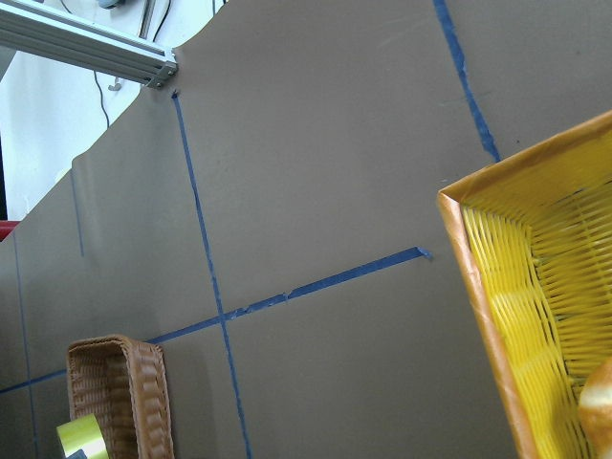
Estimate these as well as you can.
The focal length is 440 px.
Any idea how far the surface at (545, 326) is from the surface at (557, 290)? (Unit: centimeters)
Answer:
They're about 2.9 cm apart.
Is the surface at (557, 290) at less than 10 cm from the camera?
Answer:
no
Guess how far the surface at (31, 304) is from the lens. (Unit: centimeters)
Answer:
Roughly 109.0 cm from the viewpoint.
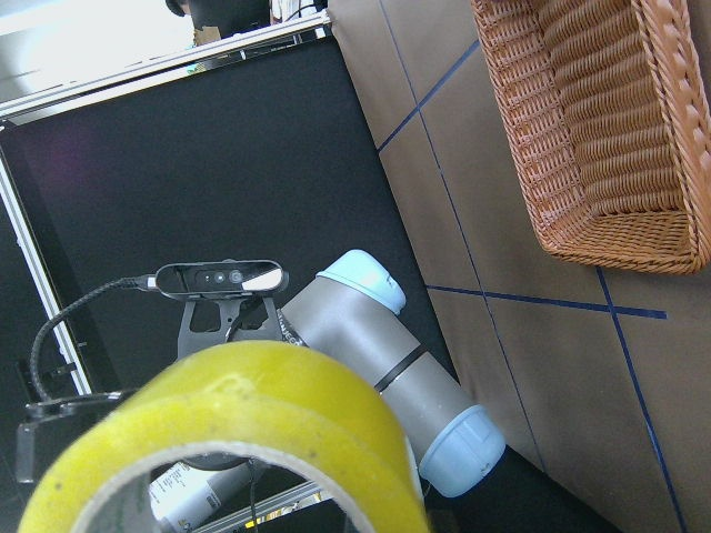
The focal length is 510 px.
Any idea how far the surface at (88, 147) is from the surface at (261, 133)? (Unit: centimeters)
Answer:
They're about 44.0 cm apart.
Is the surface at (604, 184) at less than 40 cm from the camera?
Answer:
no
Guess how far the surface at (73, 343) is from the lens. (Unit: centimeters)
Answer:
Roughly 126.1 cm from the viewpoint.
